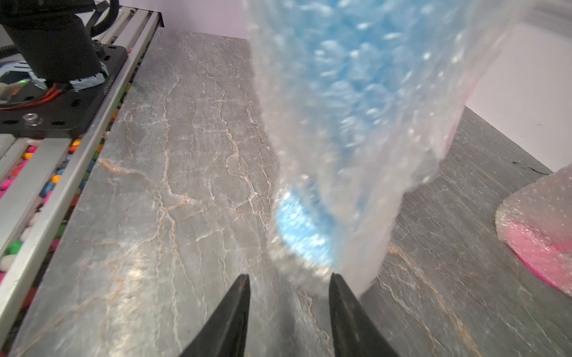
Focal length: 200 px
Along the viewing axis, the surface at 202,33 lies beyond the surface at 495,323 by 28 centimeters.
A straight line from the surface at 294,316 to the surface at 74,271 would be 15 centimeters long.
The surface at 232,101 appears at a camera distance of 30 centimeters.
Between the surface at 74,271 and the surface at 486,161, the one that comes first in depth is the surface at 74,271.
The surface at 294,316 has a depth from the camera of 15 centimeters.
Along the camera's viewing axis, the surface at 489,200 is 28 centimeters out.
